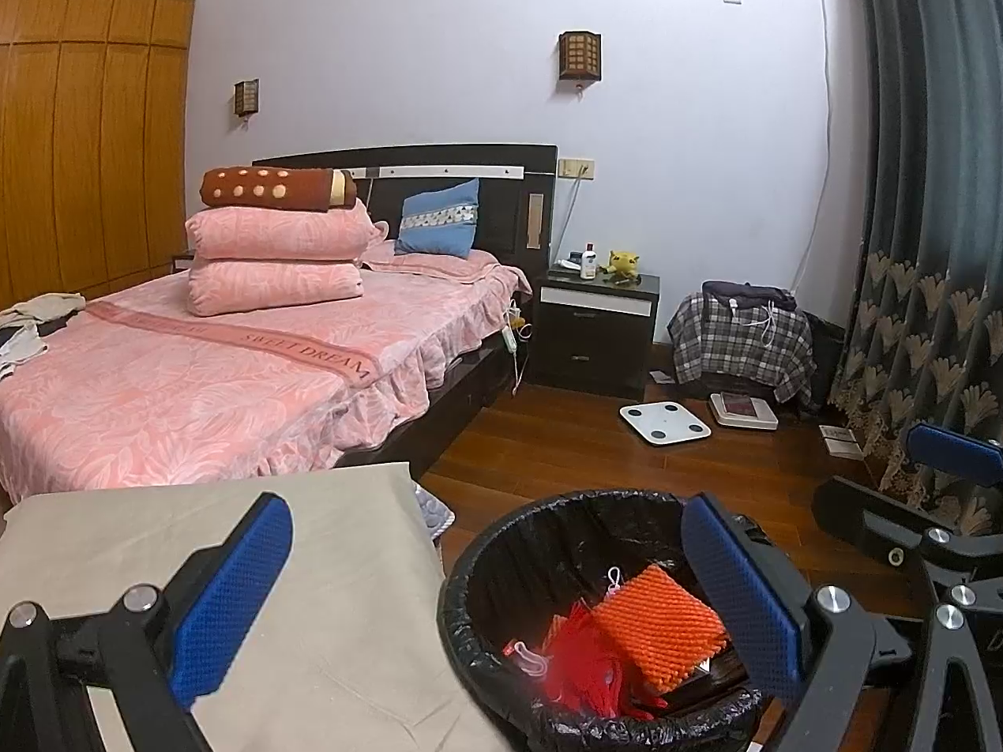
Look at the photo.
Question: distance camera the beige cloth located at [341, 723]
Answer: approximately 28.1 cm

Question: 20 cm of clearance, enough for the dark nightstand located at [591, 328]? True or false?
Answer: false

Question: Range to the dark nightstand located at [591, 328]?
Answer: approximately 193.8 cm

